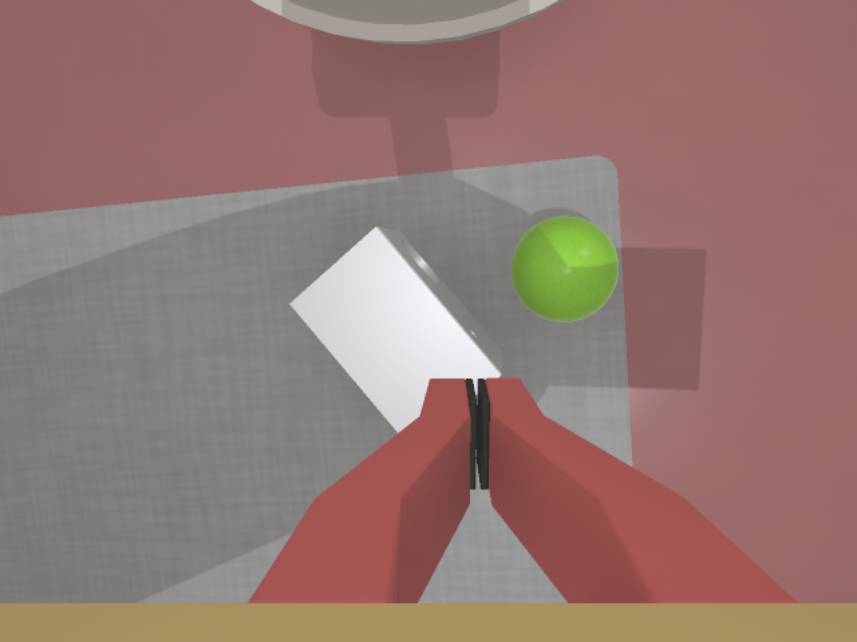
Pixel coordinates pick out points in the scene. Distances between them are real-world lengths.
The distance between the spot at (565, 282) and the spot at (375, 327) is 6.8 centimetres.
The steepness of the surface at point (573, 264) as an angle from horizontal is 9 deg.
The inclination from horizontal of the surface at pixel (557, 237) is 39 deg.
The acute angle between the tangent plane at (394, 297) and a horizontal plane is 0 deg.
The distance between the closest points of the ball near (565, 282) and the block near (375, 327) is 2.0 centimetres.
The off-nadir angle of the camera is 10 deg.
